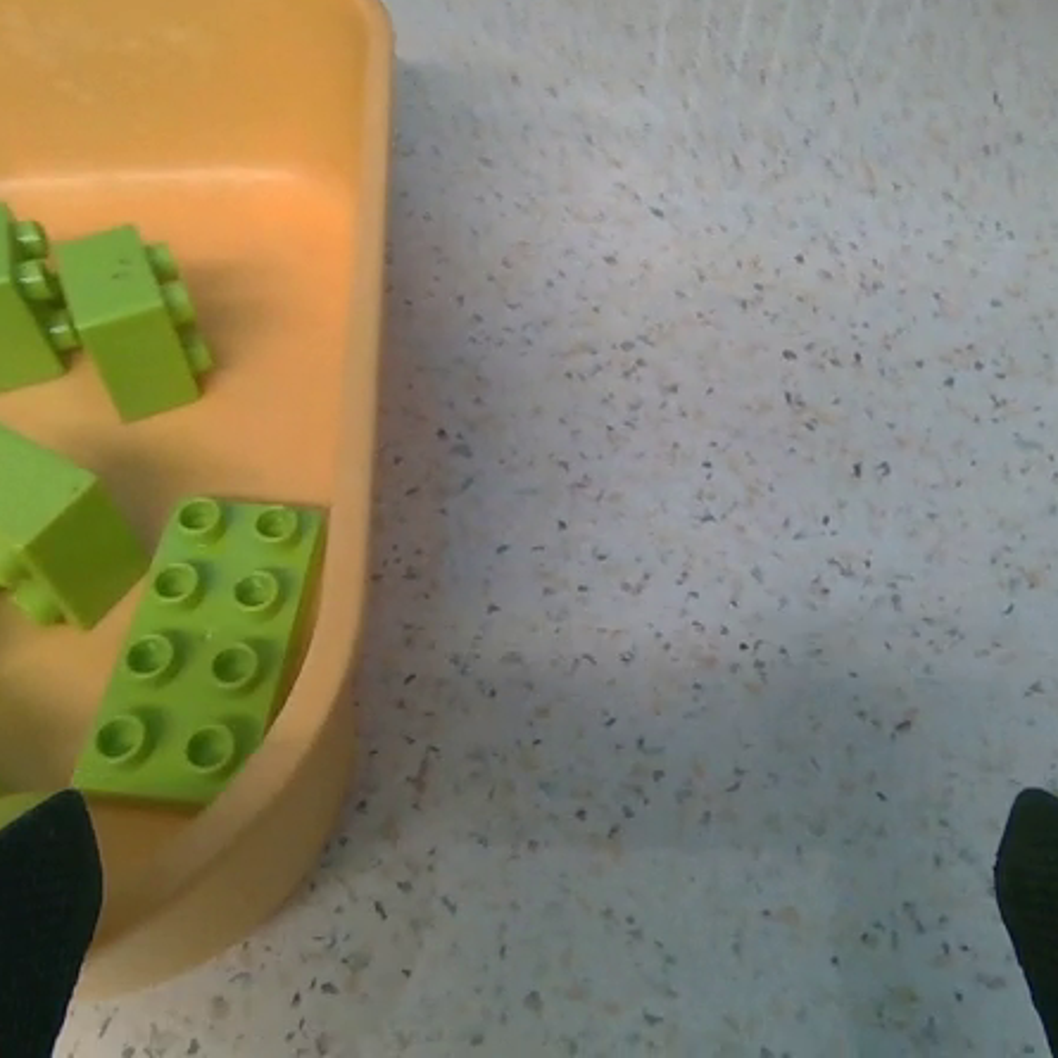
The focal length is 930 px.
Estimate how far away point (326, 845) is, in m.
0.168
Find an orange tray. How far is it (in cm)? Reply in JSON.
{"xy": [193, 96], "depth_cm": 25.2}
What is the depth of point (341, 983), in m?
0.155
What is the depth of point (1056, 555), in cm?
20.7
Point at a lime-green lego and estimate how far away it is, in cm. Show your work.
Pixel: (205, 666)
Endpoints: (155, 801), (266, 504)
Apparent size = sqrt((266 - 155)**2 + (801 - 504)**2) = 317 px
Real size ~ 6.1 cm
Distance from the camera = focal length * real size / apparent size = 930 * 6.1 / 317 = 17.9 cm
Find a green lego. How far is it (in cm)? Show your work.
Pixel: (127, 298)
Endpoints: (102, 231), (167, 410)
Apparent size = sqrt((167 - 102)**2 + (410 - 231)**2) = 190 px
Real size ~ 4.3 cm
Distance from the camera = focal length * real size / apparent size = 930 * 4.3 / 190 = 21.0 cm
